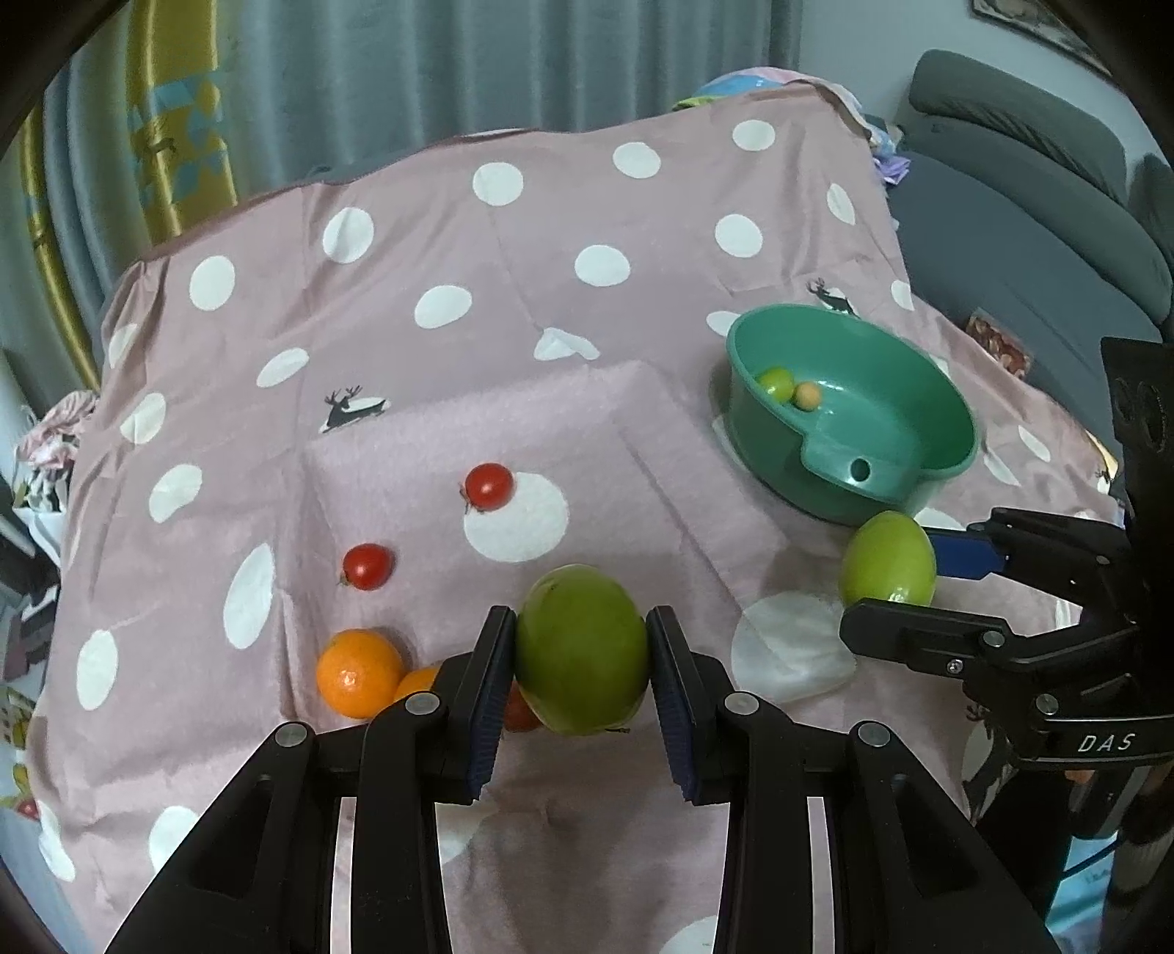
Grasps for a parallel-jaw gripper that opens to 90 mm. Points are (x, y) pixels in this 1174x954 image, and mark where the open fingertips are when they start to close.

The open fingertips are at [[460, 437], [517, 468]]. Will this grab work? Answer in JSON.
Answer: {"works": false, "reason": "misses"}

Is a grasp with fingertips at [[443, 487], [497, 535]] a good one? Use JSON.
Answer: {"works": false, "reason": "slips"}

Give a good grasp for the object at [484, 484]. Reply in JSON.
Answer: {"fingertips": [[458, 478], [525, 512]]}

